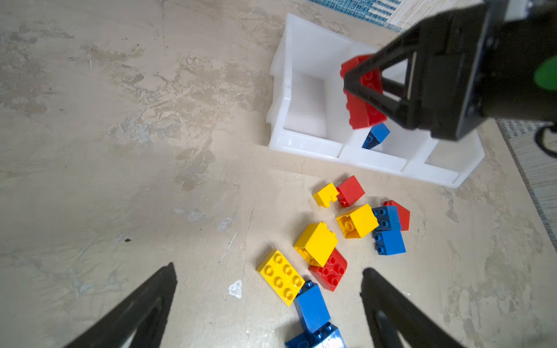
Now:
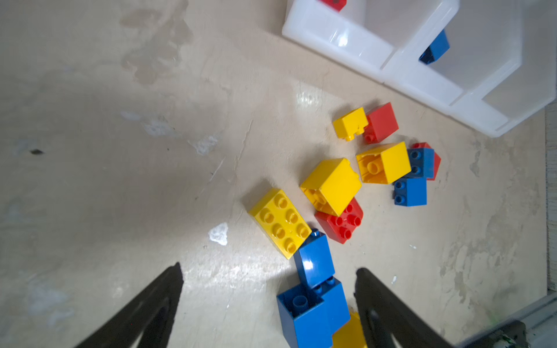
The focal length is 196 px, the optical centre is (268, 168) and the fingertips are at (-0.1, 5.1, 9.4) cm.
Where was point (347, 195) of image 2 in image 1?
[327, 250]
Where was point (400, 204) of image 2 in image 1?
[382, 254]
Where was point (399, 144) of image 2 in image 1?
[365, 206]
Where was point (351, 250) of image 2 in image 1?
[345, 299]
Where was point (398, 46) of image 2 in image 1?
[344, 143]
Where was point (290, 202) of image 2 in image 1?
[285, 259]
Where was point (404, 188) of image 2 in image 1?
[381, 239]
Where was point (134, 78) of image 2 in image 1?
[181, 188]
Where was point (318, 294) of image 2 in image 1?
[319, 339]
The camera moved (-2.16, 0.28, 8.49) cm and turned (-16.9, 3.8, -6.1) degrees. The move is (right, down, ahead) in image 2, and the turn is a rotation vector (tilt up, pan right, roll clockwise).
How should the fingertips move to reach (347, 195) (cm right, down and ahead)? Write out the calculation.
Match in image 1: (327, 250)
Lens distortion: small
Without the rotation = (327, 250) rotated by (16.9, -3.8, 6.1) degrees = (304, 192)
Parallax in x = 304 - 347 = -43 px
Pixels from centre = 304 - 268 = 36 px
Depth = (focal length * move right - pixels from centre * move ahead) / parallax = (196 * (-2.16) - 36 * 8.49) / (-43) = (-423.36 - 305.64) / (-43) = -729 / (-43) = 17.0 cm
Right of the camera = (x - centre x) * depth / focal length = (347 - 268) * 17.0 / 196 = 6.9 cm
Down from the camera = (y - centre y) * depth / focal length = (195 - 168) * 17.0 / 196 = 2.3 cm
Offset = (right, down, depth) - fingertips = (6.9, 2.3, 17.0) - (-0.1, 5.1, 9.4) = (7.0, -2.8, 7.6) cm
Between the fingers? no
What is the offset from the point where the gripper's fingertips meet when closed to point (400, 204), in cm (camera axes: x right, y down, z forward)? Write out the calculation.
Match in image 1: (382, 254)
Lens distortion: small
Without the rotation = (382, 254) rotated by (16.9, -3.8, 6.1) degrees = (351, 199)
Parallax in x = 351 - 400 = -49 px
Pixels from centre = 351 - 268 = 83 px
Depth = (focal length * move right - pixels from centre * move ahead) / parallax = (196 * (-2.16) - 83 * 8.49) / (-49) = (-423.36 - 704.67) / (-49) = -1128.03 / (-49) = 23.0 cm
Right of the camera ≈ 15.6 cm
Down from the camera ≈ 4.1 cm
Offset = (right, down, depth) - fingertips = (15.6, 4.1, 23.0) - (-0.1, 5.1, 9.4) = (15.7, -1.0, 13.6) cm
Between the fingers? no
